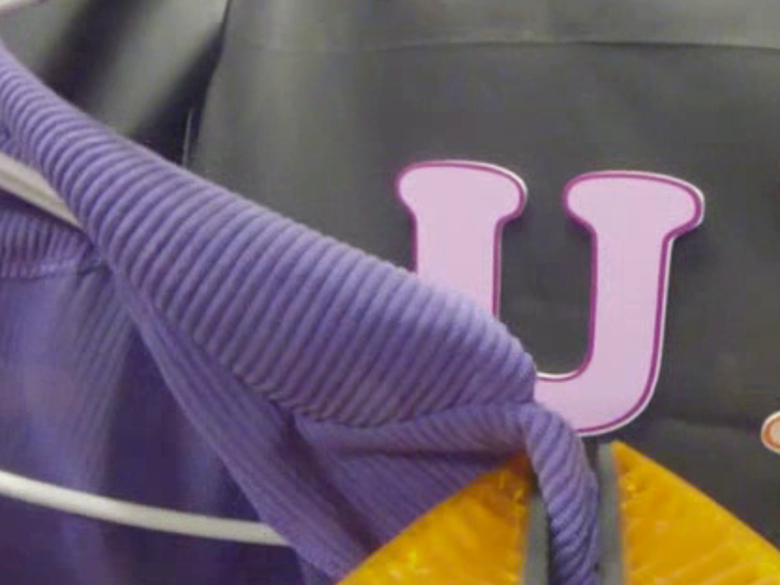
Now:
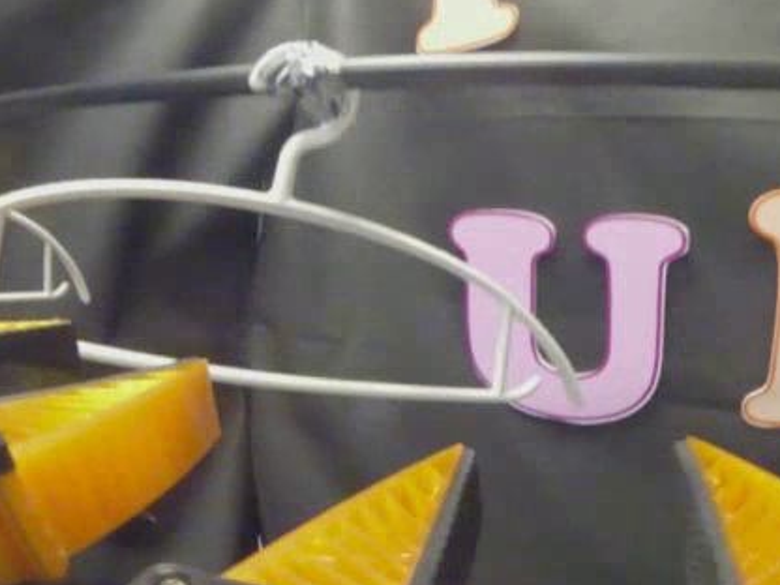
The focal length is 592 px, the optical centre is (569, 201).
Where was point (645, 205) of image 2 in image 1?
[650, 162]
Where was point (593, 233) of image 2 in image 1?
[577, 195]
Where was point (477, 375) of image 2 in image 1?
hidden
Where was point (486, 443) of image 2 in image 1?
hidden
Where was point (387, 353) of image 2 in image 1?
hidden
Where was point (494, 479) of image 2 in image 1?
hidden
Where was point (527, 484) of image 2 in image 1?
hidden
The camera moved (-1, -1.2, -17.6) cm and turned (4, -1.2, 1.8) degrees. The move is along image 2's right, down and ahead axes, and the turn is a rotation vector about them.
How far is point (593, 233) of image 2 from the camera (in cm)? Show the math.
Match in image 1: (577, 195)
Lens distortion: small
With the camera's turn undone = (577, 195) rotated by (-4, 1.2, -1.8) degrees = (590, 236)
Parallax in x = 590 − 593 = -3 px, too small to triangulate
Depth ≈ 70.6 cm
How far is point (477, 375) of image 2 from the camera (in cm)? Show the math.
Match in image 1: hidden, so can't triangulate
Depth ≈ 71.1 cm
